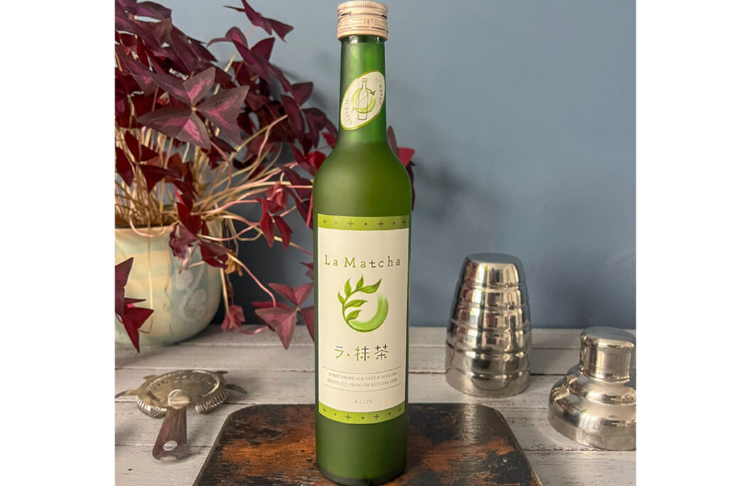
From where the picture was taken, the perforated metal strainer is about 0.501 meters away.
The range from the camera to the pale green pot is 0.605 meters.
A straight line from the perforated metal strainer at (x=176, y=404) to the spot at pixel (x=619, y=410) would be 0.338 meters long.
